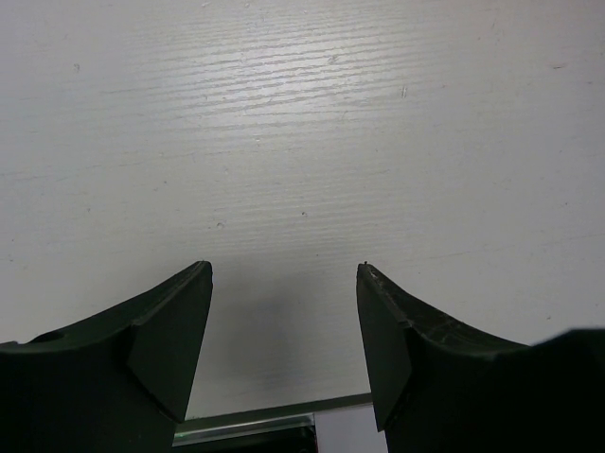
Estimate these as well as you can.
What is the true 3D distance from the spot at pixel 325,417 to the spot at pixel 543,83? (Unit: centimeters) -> The distance is about 26.9cm.
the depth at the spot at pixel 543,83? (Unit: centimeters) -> I'd estimate 24.1cm.
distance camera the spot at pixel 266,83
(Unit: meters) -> Looks like 0.226m.
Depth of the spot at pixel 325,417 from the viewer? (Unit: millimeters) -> Somewhere near 262mm.
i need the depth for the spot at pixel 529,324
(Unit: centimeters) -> About 26.7cm from the camera.
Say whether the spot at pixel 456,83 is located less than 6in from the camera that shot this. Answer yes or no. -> No
